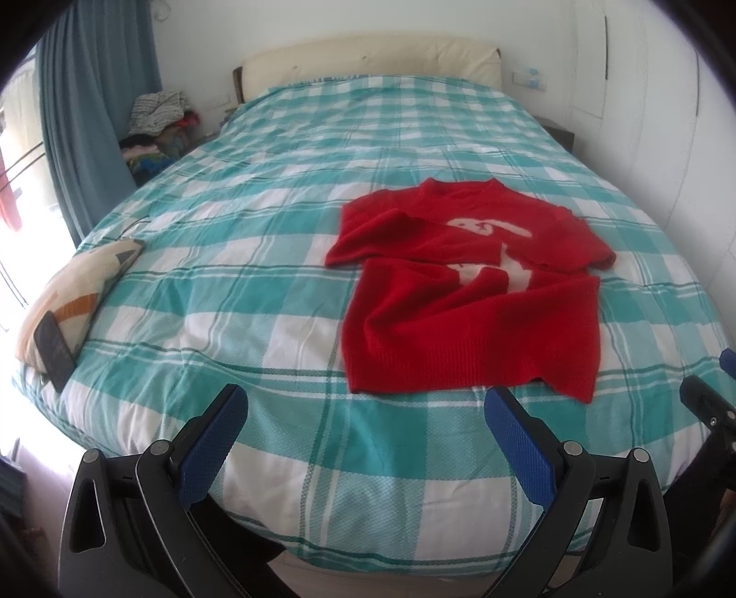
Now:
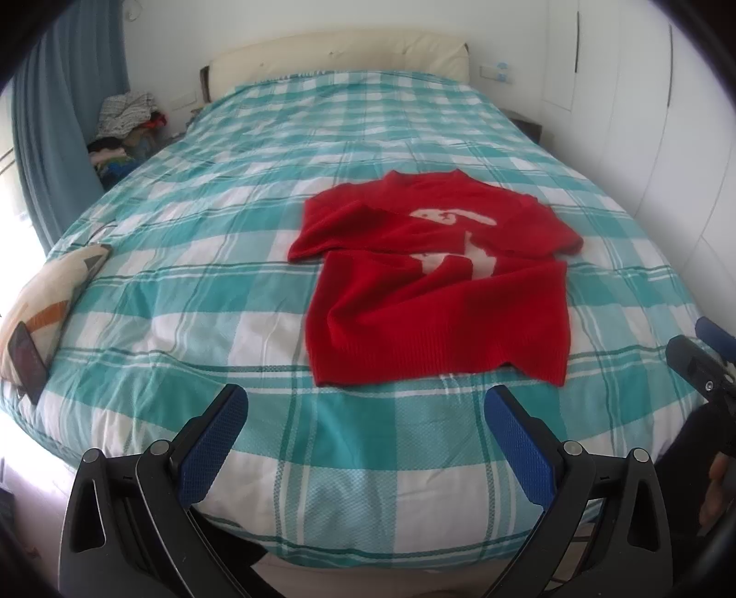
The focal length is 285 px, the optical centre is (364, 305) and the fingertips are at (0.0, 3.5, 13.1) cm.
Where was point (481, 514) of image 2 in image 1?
[502, 526]
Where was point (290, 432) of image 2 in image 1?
[322, 436]
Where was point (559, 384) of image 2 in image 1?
[586, 401]
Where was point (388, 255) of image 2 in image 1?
[424, 264]
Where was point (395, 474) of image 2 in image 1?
[423, 483]
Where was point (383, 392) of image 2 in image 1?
[416, 401]
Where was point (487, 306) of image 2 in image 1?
[521, 320]
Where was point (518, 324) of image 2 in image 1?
[550, 339]
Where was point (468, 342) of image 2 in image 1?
[501, 355]
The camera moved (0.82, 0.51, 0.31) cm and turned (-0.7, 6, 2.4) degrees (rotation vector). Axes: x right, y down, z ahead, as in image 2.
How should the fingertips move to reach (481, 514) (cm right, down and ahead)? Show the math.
Same point in image 1: (502, 526)
Lens distortion: too large to triangulate
Depth by eye ≈ 16.8 cm
Right of the camera ≈ 9.4 cm
Down from the camera ≈ 16.8 cm
Offset = (right, down, depth) - fingertips = (9.4, 16.8, 16.8) - (0.0, 3.5, 13.1) = (9.4, 13.3, 3.7) cm
Between the fingers? no
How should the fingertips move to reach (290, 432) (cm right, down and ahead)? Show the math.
Same point in image 1: (322, 436)
Lens distortion: small
With the camera's turn undone = (322, 436) rotated by (0.7, -6, -2.4) degrees = (297, 437)
Parallax in x = 297 - 290 = 7 px, too small to triangulate
Depth by eye ≈ 22.3 cm
Right of the camera ≈ -6.4 cm
Down from the camera ≈ 10.9 cm
Offset = (right, down, depth) - fingertips = (-6.4, 10.9, 22.3) - (0.0, 3.5, 13.1) = (-6.4, 7.4, 9.2) cm
Between the fingers? no
